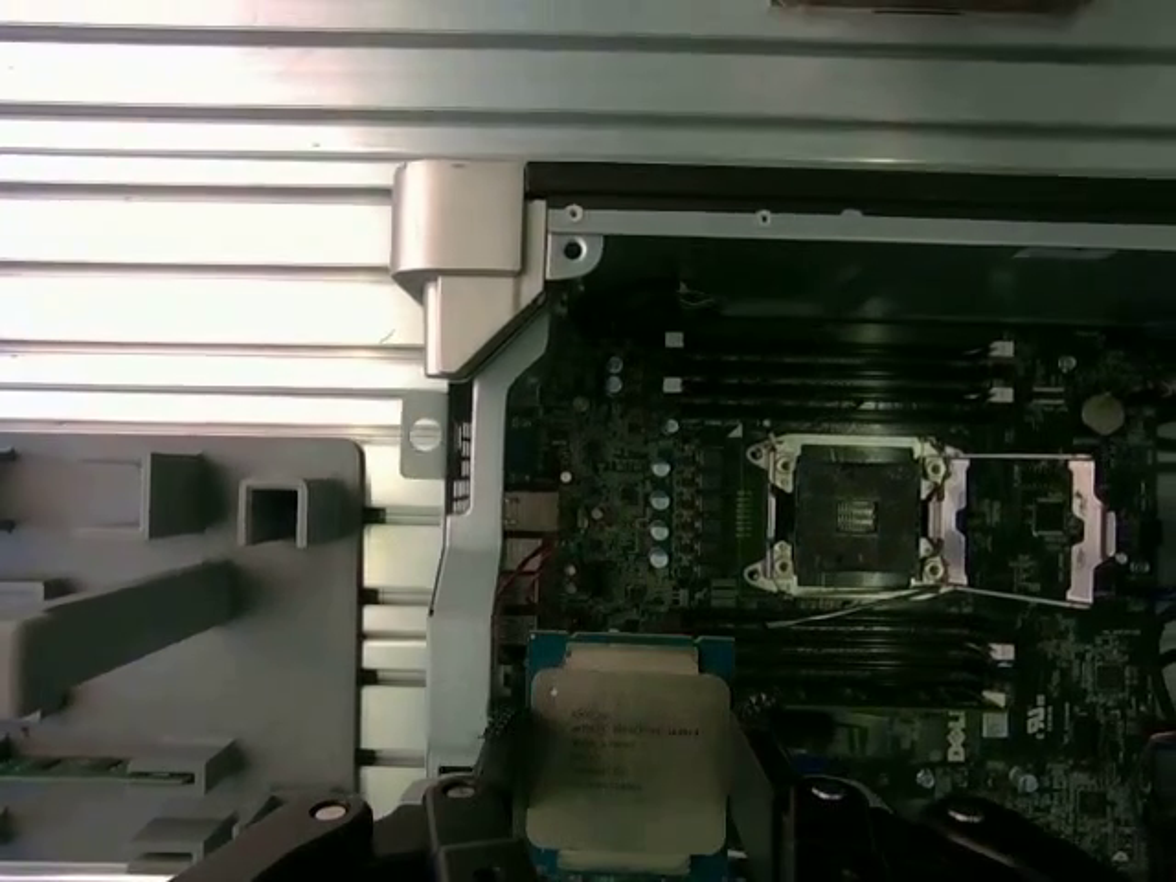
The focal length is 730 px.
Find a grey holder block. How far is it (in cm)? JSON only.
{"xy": [300, 513], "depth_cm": 31.4}
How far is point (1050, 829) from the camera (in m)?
0.335
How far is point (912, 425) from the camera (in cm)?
33.7
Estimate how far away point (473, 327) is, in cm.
19.2
